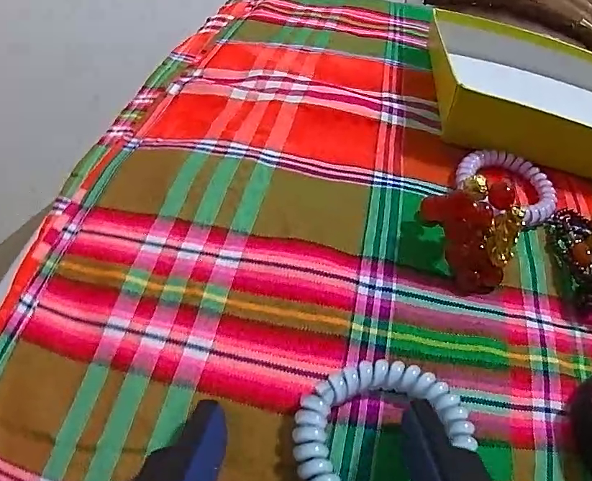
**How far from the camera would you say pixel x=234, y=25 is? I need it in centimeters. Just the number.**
32.5

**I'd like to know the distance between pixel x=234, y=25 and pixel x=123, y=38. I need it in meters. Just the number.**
0.579

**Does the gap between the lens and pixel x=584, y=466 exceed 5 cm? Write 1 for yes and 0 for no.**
1

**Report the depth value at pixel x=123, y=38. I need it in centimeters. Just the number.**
76.8

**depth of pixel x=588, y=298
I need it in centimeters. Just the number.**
14.9

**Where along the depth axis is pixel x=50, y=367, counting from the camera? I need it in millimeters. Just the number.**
128

